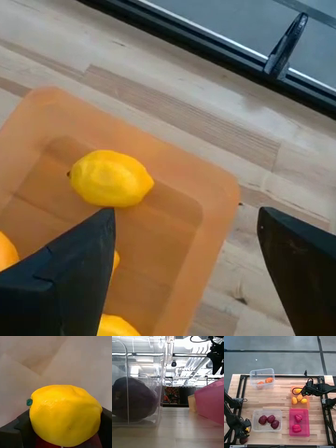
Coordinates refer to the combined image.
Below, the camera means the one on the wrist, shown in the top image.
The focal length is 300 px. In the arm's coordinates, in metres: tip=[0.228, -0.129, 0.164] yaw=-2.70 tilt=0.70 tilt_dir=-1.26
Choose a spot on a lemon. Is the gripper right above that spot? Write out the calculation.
Lemon: pixel (110, 180)
Where the gripper would land: (155, 253)
Error right in the picture ≈ -0.041 m
Error up in the picture ≈ 0.054 m
Picture right, in the arm's axes = (cos(yaw), sin(yaw)) = (cos(-2.70), sin(-2.70)) = (-0.904, -0.427)
Picture up, in the arm's axes = (-sin(yaw), cos(yaw)) = (0.427, -0.904)
Move = error right * picture right + error up * picture up = -0.041 * (-0.904, -0.427) + 0.054 * (0.427, -0.904) = (0.060, -0.031) m
Target = tip + move = (0.228, -0.129) + (0.060, -0.031) = (0.288, -0.160) m
Length of the move = sqrt(0.060^2 + (-0.031)^2) = 0.068 m
Lined up (within 0.02 m)? 0.068 >= 0.02, so no
